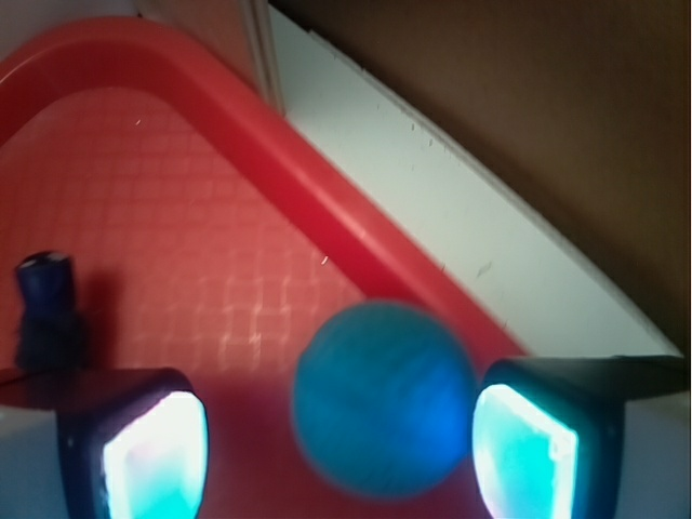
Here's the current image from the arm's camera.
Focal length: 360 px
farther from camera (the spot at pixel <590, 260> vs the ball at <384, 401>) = the spot at pixel <590, 260>
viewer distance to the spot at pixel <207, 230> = 11 cm
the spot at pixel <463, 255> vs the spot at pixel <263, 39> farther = the spot at pixel <463, 255>
